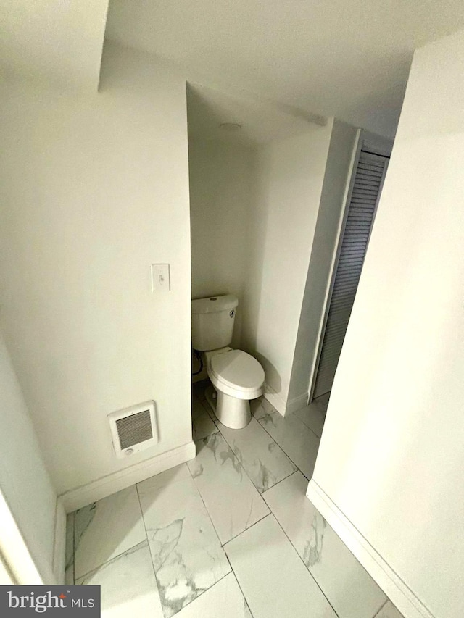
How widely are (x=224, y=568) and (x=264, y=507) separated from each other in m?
0.32

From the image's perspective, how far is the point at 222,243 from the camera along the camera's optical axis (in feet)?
6.18

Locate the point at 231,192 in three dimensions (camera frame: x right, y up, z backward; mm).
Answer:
(-3, 831, -1794)

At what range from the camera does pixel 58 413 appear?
1085 millimetres

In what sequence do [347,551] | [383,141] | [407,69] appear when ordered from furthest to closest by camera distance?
[383,141] → [347,551] → [407,69]

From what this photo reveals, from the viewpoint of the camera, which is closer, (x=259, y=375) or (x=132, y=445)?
(x=132, y=445)

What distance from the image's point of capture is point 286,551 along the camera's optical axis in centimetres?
113

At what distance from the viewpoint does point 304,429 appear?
1.79 m

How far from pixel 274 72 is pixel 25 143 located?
0.88 metres

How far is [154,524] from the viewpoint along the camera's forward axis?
3.99 ft

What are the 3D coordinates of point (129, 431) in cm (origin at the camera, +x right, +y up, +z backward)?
(-52, -62, -127)

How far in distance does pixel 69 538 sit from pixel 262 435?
1.13 m

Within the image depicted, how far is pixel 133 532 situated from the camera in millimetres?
1186

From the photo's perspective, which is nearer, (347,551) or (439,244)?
(439,244)

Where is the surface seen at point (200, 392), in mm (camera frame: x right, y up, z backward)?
(-261, -691, -2090)

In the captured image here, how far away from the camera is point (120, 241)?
991mm

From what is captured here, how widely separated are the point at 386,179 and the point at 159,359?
1182 millimetres

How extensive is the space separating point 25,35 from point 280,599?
193 cm

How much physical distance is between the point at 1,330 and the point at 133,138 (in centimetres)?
83

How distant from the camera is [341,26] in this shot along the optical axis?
0.69 meters

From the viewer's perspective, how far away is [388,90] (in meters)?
1.00

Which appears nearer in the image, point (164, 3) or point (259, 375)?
point (164, 3)

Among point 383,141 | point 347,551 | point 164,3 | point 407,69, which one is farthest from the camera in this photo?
point 383,141
